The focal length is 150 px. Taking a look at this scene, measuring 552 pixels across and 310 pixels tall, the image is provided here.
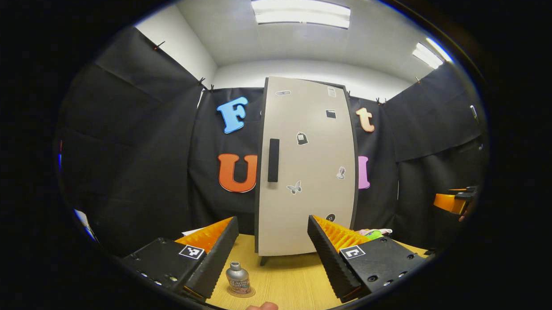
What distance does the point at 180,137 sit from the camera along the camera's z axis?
0.847m

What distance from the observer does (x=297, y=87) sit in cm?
57.7

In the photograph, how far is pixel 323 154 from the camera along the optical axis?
1.675ft

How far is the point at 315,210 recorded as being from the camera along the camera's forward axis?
464 mm

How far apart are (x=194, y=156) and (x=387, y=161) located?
4.896 feet

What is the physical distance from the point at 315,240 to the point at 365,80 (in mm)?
2365

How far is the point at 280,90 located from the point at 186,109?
0.772 meters

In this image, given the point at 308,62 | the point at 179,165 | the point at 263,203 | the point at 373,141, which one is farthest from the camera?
the point at 308,62

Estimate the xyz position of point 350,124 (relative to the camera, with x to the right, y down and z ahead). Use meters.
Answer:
(0.319, -0.150, 0.537)

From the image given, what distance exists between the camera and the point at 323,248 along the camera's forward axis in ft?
0.290

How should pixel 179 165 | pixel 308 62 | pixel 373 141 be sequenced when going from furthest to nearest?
pixel 308 62 > pixel 373 141 > pixel 179 165

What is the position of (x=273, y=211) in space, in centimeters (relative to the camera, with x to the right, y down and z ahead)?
(-0.9, 22.2, 46.1)

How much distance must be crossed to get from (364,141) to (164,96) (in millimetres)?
1555

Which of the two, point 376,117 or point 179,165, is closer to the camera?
point 179,165

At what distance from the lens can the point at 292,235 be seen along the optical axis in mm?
444

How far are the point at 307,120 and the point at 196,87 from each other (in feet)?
3.433

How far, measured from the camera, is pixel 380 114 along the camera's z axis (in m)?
0.999

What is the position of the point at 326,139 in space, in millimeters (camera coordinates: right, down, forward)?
(194, -69, 524)

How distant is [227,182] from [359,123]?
114.9 centimetres

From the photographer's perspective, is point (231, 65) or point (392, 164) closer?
point (392, 164)

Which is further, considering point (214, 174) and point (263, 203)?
point (214, 174)

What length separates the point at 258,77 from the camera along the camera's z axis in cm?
171.8

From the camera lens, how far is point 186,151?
0.890 meters
